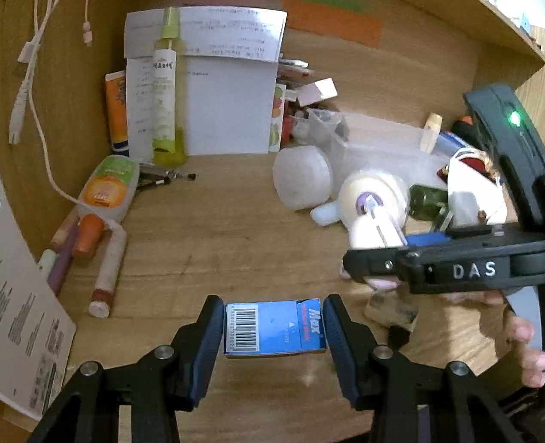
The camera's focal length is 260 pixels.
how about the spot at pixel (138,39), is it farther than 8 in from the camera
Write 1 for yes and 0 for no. 1
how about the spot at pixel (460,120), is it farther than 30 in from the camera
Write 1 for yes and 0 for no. 0
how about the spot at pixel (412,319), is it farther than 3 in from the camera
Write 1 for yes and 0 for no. 1
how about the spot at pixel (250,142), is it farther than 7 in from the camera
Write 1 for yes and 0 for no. 1
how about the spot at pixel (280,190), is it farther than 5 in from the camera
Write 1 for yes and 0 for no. 1
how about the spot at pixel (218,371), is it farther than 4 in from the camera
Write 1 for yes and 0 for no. 1
